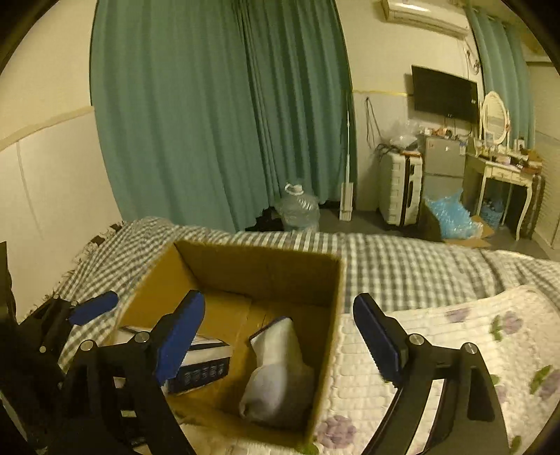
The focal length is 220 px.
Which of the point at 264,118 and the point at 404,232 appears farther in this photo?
the point at 264,118

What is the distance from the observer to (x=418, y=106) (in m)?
1.33

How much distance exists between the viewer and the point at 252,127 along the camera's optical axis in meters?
1.80

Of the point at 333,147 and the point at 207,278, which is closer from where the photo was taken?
the point at 207,278

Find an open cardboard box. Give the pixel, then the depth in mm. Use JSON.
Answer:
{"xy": [263, 269], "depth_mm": 261}

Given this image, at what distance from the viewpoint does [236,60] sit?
1390 mm

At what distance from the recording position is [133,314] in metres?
0.20

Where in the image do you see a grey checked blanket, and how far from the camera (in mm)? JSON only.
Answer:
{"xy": [402, 263], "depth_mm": 327}

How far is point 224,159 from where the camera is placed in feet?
4.69

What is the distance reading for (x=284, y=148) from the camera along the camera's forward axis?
1984 mm

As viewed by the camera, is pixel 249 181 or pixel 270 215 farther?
pixel 270 215

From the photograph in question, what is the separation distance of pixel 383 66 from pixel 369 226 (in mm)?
1474

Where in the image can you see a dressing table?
[504,174]

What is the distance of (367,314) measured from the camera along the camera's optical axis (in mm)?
91

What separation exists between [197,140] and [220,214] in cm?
53.1

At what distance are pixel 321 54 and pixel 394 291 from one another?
207.0cm

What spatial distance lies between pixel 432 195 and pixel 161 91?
192.9 cm

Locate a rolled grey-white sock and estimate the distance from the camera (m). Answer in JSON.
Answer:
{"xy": [276, 371], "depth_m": 0.182}

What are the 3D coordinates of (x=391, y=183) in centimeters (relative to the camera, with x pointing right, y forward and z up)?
(84.7, 143.5, 39.0)

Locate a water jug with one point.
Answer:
(298,209)

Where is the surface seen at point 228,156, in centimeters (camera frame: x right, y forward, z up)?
(-36.7, 147.6, 57.0)

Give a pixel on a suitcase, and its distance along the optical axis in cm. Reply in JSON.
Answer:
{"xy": [399, 189], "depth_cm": 142.8}

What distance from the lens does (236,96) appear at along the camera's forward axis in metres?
1.47
